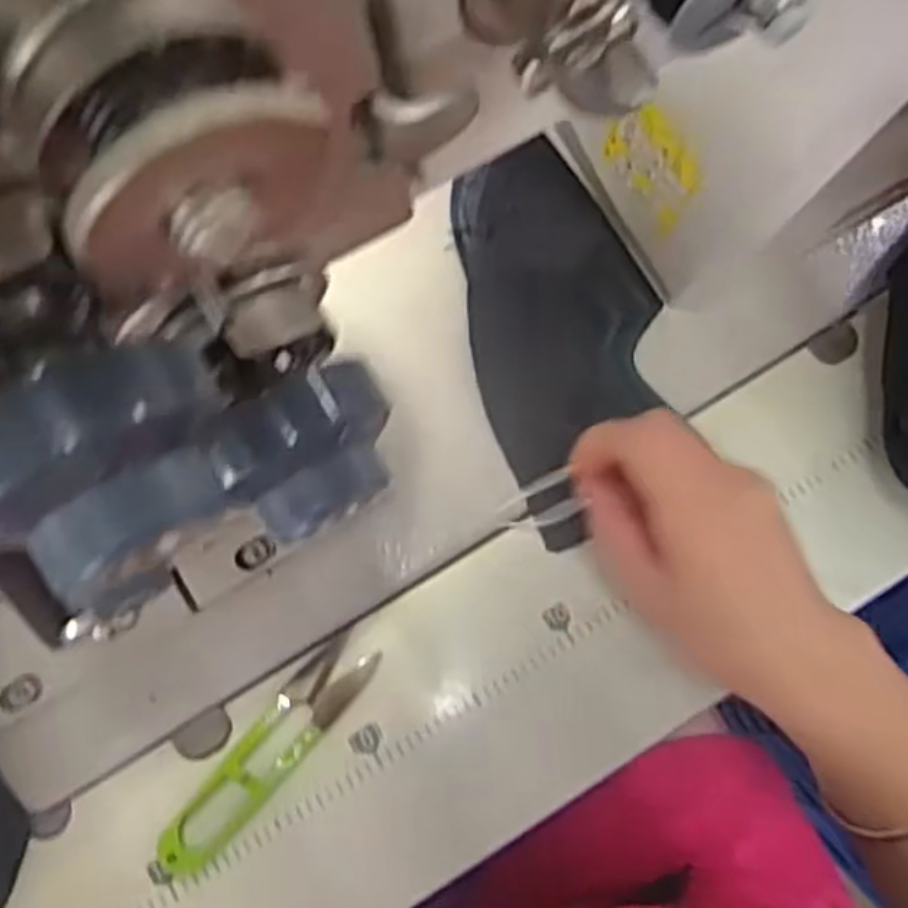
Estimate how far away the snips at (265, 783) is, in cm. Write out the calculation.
Opposite edges: (347, 639), (155, 866)
Real span: about 12.8 cm
Apparent span = sqrt((347 - 155)^2 + (866 - 639)^2) = 297 px
Focal length: about 960 px
Depth = focal length * real span / apparent span = 960 * 12.8 / 297 = 41.4 cm
